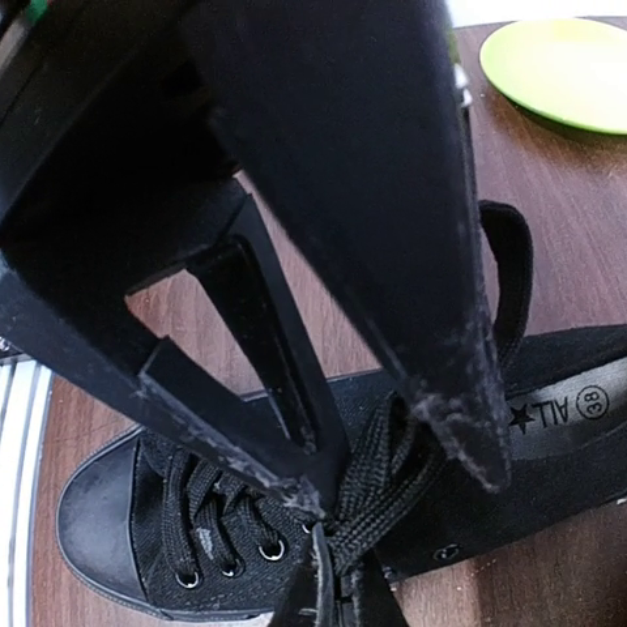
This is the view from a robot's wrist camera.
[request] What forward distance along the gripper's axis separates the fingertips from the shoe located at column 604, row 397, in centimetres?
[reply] 5.2
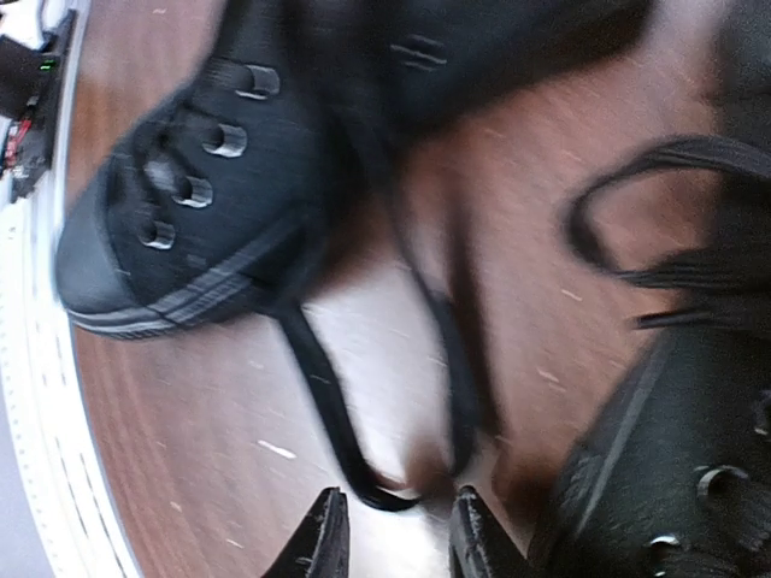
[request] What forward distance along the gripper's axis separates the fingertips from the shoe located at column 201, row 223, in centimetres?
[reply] 3.7
